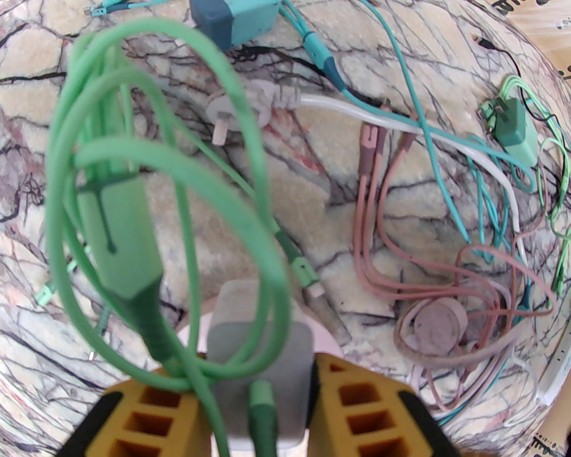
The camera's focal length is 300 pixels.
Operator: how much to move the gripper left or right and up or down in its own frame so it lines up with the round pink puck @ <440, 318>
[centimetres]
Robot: 12 cm right, 4 cm down
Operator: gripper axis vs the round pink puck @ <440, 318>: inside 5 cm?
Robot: no
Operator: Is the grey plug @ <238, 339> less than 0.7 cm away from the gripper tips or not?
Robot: no
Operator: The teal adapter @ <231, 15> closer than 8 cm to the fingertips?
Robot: no
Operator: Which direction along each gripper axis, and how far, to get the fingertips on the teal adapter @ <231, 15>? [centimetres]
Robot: 1 cm left, 12 cm up, 9 cm forward
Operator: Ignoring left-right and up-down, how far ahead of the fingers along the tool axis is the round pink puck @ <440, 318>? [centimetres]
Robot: about 4 cm
